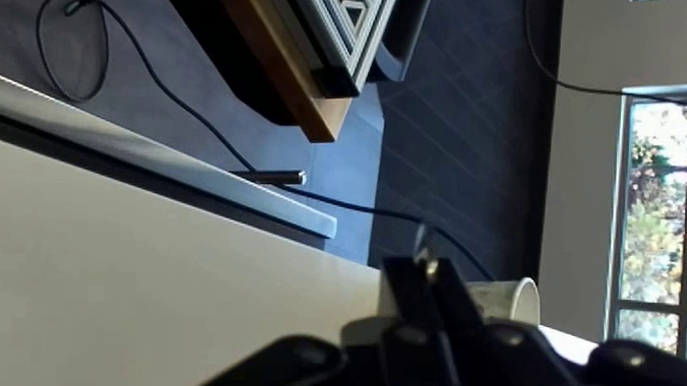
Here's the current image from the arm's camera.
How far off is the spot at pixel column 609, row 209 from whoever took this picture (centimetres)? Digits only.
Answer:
421.5
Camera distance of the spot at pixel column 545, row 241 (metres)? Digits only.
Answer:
4.341
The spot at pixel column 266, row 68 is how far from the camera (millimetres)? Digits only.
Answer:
680
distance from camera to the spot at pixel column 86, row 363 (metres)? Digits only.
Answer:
0.320
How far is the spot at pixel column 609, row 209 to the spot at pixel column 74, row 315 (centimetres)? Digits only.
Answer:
422.1
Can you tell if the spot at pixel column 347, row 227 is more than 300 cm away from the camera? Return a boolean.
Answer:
false
